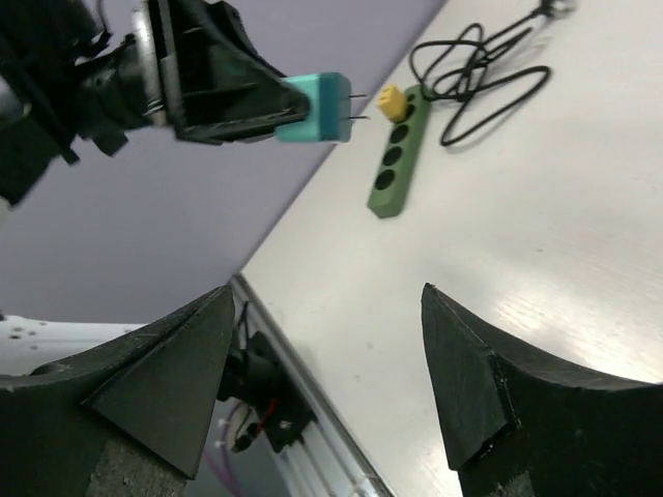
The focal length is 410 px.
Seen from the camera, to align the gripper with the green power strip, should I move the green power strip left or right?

left

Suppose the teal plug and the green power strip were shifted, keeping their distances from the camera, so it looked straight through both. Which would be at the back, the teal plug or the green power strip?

the green power strip

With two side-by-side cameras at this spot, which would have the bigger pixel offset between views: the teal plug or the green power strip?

the teal plug

